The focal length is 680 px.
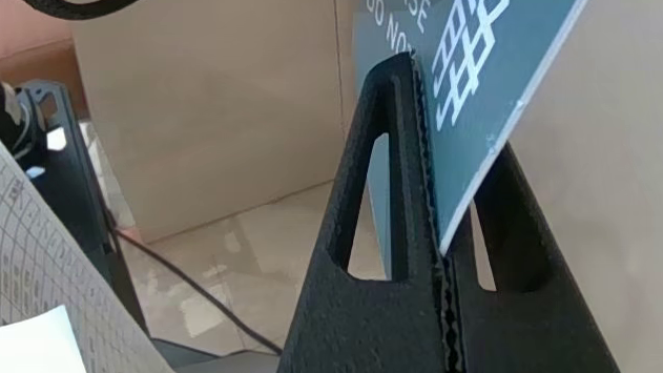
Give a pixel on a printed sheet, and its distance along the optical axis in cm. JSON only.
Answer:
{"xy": [26, 292], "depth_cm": 27.9}

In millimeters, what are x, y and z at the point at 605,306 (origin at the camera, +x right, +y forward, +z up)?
(263, 650, -114)

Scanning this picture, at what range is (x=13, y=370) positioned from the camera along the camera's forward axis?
0.634 ft

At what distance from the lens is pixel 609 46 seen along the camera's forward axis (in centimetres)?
49.0

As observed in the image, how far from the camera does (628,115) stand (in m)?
0.501

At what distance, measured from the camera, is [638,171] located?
51.8 centimetres

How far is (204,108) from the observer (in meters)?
0.911

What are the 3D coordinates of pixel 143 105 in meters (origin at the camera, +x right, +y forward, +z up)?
(-0.242, 0.871, 0.105)

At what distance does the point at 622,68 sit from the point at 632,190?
4.20 inches

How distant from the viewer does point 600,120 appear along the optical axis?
539 mm

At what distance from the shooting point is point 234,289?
1006mm

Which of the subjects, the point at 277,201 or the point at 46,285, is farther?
the point at 277,201

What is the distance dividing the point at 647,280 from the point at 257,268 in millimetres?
592

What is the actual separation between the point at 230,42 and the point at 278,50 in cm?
6.9

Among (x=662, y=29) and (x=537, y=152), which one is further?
(x=537, y=152)

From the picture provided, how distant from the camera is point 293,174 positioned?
1.062 m

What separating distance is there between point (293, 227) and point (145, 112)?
0.304 meters

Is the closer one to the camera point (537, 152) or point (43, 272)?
point (43, 272)
